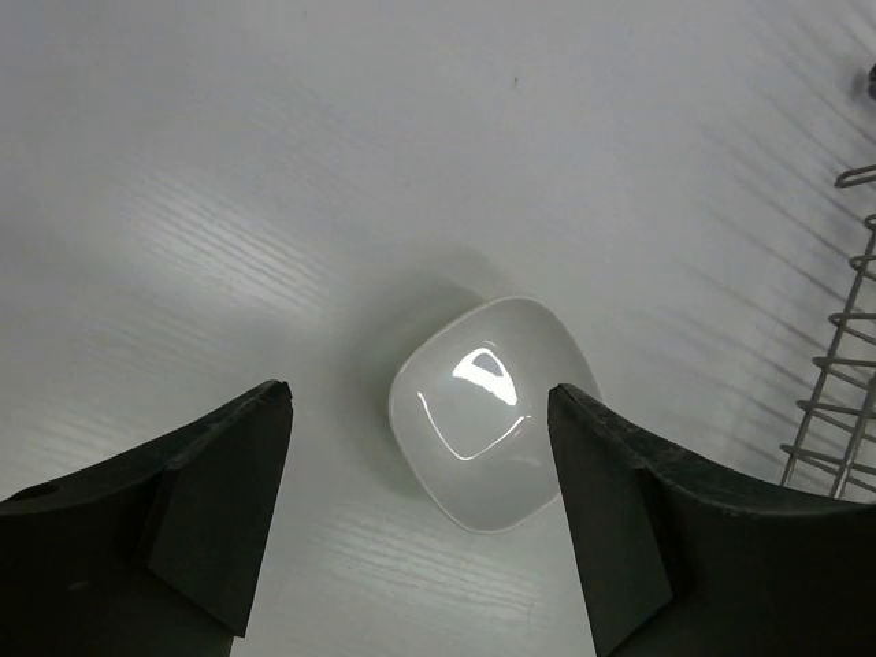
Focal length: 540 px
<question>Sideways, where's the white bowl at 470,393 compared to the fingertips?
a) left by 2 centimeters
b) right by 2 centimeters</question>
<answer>b) right by 2 centimeters</answer>
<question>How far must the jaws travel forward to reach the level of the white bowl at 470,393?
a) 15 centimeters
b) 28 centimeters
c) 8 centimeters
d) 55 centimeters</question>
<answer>c) 8 centimeters</answer>
